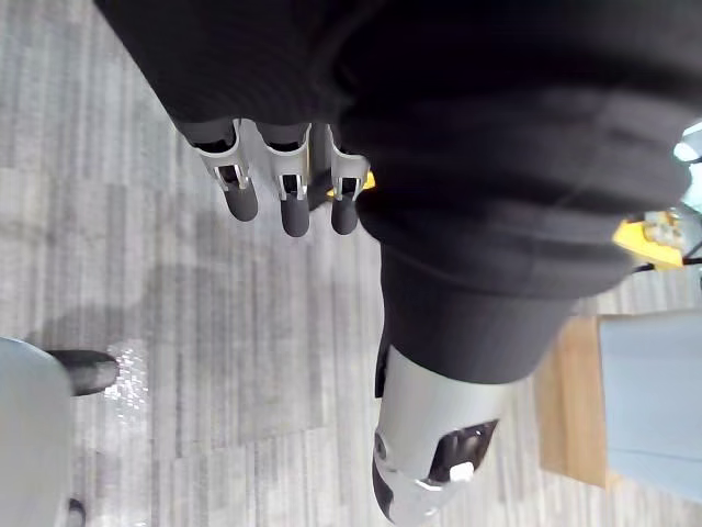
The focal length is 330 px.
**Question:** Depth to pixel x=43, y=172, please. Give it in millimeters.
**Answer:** 519 mm

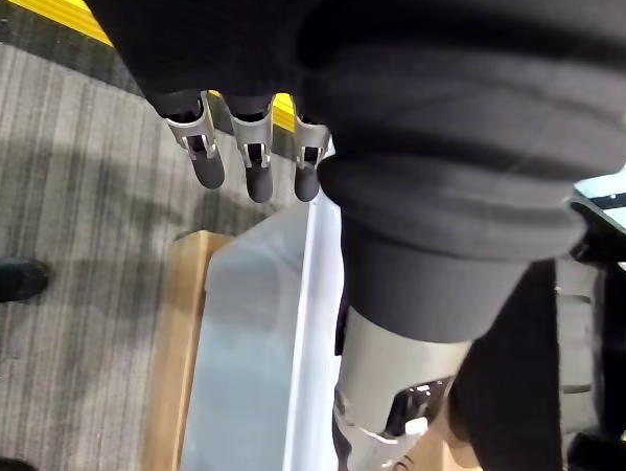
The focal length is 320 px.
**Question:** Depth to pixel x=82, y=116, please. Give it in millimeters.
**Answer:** 553 mm

